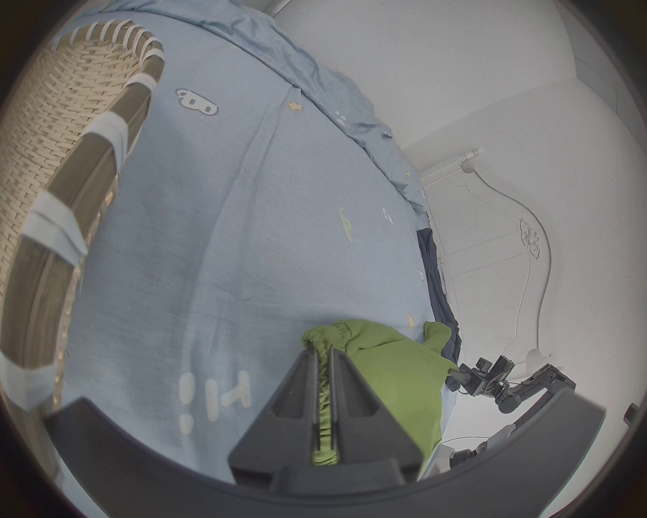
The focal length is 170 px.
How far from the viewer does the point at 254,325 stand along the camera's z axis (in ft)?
0.35

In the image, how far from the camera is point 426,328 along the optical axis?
359 millimetres

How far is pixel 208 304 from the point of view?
9.0 cm

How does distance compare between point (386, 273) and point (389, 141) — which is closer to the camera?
point (386, 273)

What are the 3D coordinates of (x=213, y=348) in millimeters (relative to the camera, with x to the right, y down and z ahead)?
(-63, 51, 83)

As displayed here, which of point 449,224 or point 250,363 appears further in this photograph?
point 449,224

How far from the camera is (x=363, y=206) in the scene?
30.4cm

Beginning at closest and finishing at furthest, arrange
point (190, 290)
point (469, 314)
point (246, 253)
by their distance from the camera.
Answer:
point (190, 290) → point (246, 253) → point (469, 314)

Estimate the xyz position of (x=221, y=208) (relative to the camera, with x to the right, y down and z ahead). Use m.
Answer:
(-0.074, -0.037, 0.113)

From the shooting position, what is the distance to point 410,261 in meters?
0.43

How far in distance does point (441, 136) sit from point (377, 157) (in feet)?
4.37

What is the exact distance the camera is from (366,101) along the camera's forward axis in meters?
0.52

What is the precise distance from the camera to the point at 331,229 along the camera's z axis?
20.8 centimetres

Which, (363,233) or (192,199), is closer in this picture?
(192,199)

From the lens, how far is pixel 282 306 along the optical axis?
12.8 centimetres

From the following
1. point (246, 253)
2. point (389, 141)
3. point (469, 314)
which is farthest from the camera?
point (469, 314)

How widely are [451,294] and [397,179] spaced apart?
70.7 cm

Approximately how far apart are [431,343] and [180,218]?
1.381 feet

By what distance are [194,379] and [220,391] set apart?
17mm

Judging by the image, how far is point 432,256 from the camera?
0.58m

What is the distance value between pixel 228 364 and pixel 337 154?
347 millimetres

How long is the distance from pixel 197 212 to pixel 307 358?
113 millimetres

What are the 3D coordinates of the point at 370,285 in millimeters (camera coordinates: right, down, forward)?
(65, 35, 236)
